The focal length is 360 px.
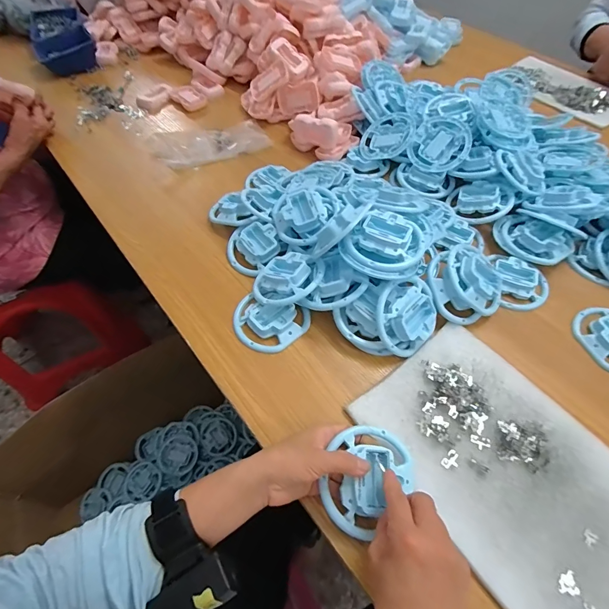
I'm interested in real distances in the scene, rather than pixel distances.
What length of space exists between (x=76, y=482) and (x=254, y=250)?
0.821m

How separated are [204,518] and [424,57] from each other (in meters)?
1.090

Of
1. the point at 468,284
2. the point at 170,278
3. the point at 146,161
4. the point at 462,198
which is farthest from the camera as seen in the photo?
the point at 146,161

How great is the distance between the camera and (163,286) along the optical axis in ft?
1.723

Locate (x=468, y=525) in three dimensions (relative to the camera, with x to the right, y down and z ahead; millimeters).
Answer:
(162, 219, 357)

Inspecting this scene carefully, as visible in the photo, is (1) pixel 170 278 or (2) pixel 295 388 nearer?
(2) pixel 295 388

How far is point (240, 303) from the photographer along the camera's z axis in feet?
1.675

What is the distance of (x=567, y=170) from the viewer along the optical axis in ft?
2.010

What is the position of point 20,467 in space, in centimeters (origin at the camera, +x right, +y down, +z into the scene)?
(-61.9, 35.5, 78.7)

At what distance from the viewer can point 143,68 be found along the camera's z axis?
0.950 m

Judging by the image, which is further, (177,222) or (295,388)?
(177,222)

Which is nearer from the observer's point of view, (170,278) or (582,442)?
(582,442)

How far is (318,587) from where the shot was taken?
2.886 ft

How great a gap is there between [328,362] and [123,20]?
3.557ft

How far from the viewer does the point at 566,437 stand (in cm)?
41.1

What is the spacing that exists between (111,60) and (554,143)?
1.057 m

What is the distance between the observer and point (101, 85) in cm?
84.5

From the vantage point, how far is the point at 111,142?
0.716 m

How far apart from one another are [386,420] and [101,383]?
2.319ft

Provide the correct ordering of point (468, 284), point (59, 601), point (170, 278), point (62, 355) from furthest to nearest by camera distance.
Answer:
point (62, 355) → point (170, 278) → point (468, 284) → point (59, 601)

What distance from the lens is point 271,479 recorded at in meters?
0.330

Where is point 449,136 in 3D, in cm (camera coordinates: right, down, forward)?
(25.4, -29.4, 63.3)

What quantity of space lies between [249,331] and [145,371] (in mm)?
542
